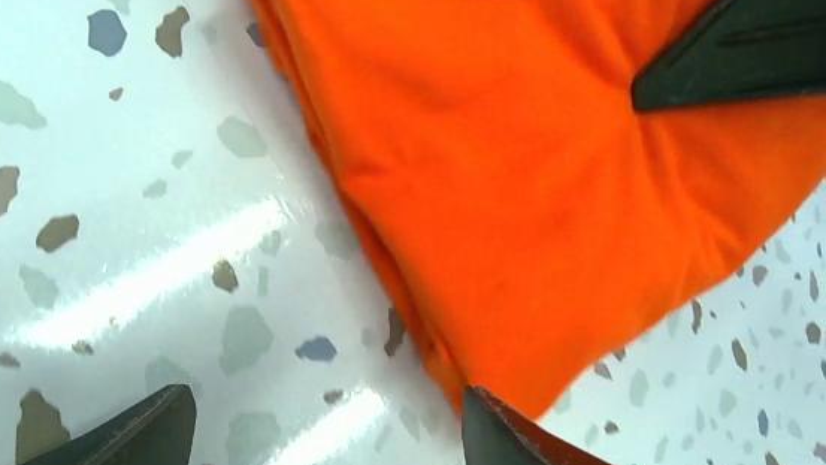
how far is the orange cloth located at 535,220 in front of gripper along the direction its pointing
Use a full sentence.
Projected onto the approach axis, the distance from the fingertips to the orange cloth located at 535,220 comes to 89 mm.
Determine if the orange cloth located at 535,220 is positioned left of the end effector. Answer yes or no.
no
